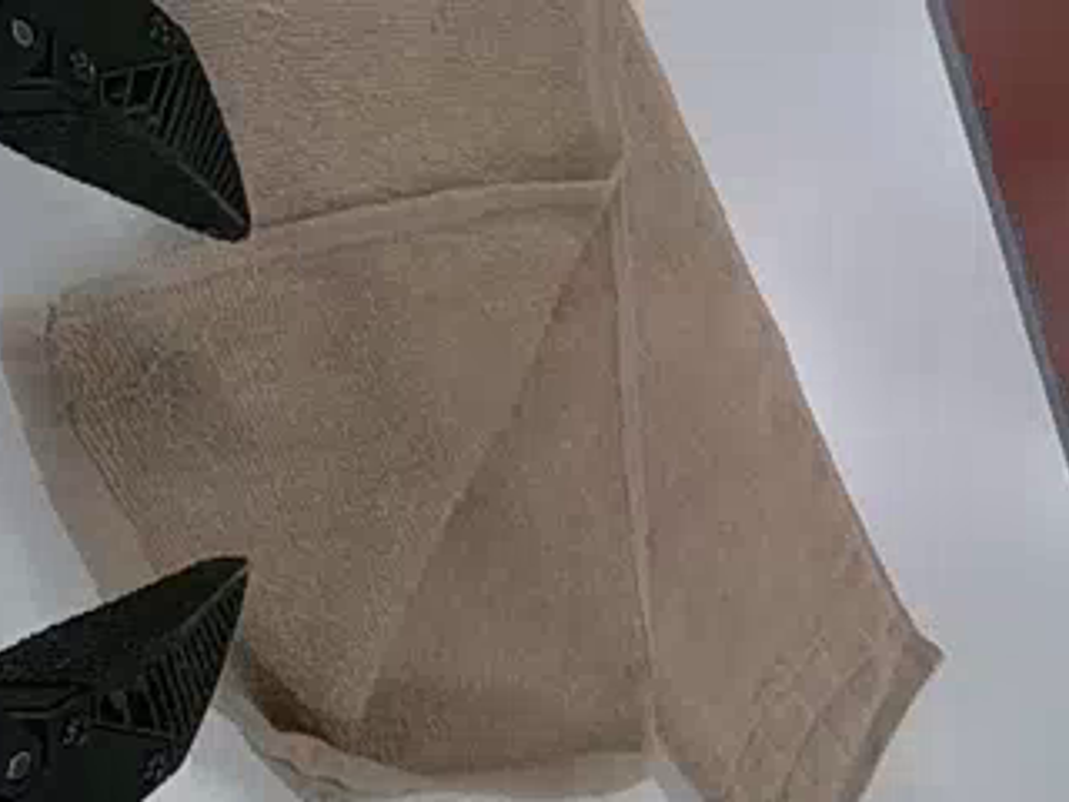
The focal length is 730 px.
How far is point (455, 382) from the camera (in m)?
0.263
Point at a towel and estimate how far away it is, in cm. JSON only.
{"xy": [442, 399], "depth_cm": 26.1}
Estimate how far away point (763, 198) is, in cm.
34.9
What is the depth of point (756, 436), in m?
0.346
